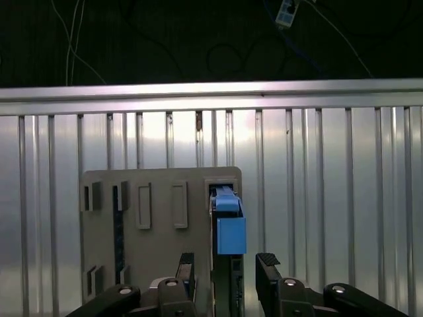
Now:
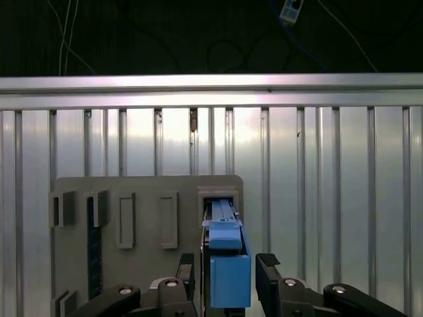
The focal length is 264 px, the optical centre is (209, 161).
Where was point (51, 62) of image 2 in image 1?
[58, 67]
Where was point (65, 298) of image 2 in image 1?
[94, 270]
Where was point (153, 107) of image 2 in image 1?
[164, 111]
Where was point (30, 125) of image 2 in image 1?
[61, 127]
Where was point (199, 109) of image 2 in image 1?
[203, 112]
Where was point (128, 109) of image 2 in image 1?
[144, 113]
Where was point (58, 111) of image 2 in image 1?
[85, 115]
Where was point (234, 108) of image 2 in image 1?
[233, 111]
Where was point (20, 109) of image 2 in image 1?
[52, 114]
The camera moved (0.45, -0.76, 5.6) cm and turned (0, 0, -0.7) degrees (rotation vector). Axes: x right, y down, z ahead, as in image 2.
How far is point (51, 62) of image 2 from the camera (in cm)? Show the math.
Same point in image 1: (58, 67)
Lens distortion: small
Without the rotation = (58, 67) rotated by (0, 0, 0.7) degrees = (59, 65)
Parallax in x = 59 - 51 = 8 px, too small to triangulate
Estimated depth: about 114.5 cm
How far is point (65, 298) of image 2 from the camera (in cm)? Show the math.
Same point in image 1: (94, 270)
Lens distortion: small
Without the rotation = (94, 270) rotated by (0, 0, 0.7) degrees = (93, 269)
Parallax in y = 269 - 298 = -29 px
Pixels from centre = 269 - 161 = 108 px
Depth = (focal length * move down - pixels from centre * move ahead) / parallax = (264 * (-0.76) - 108 * 5.6) / (-29) = (-200.64 - 604.8) / (-29) = -805.44 / (-29) = 27.8 cm
